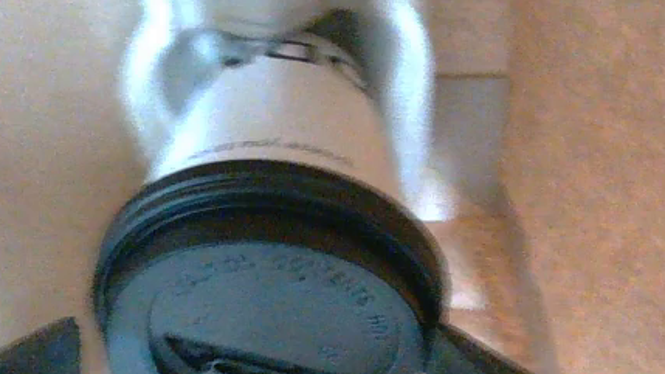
distance from fingertips to the black lid in centimetres? Tell me briefly.

Straight-line range from the fingertips to the black lid: 3.1cm.

